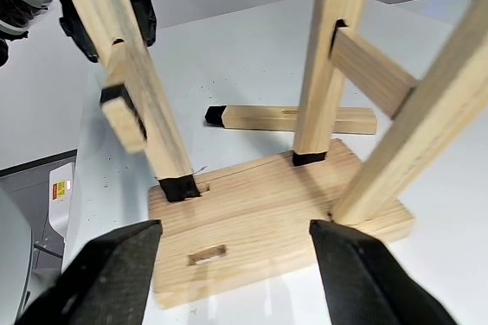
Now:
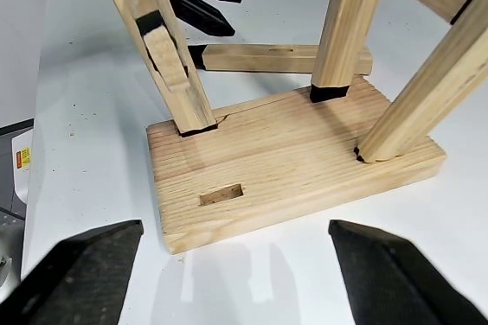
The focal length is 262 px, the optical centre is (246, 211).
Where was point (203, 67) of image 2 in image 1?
[222, 126]
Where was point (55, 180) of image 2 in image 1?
[91, 227]
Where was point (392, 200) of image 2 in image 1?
hidden
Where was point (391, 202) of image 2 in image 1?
hidden
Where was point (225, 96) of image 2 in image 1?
[241, 151]
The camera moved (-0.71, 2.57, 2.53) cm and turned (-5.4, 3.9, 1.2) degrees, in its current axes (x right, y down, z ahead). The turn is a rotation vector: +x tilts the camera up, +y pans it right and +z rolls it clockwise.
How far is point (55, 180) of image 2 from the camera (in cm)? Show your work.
Same point in image 1: (91, 227)
Lens distortion: small
Corrected for the turn = (91, 227) rotated by (5.4, -3.9, -1.2) degrees = (66, 206)
Parallax in y = 206 − 180 = 26 px
Pixels from centre = 206 − 211 = -5 px
Depth = (focal length × move down − pixels from centre × move ahead) / parallax = (262 × 2.57 − (-5) × 2.53) / 26 = (673.34 − (-12.65)) / 26 = 685.99 / 26 = 26.4 cm
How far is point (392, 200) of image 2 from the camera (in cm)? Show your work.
Same point in image 1: hidden, so can't triangulate
Depth by eye ≈ 21.7 cm
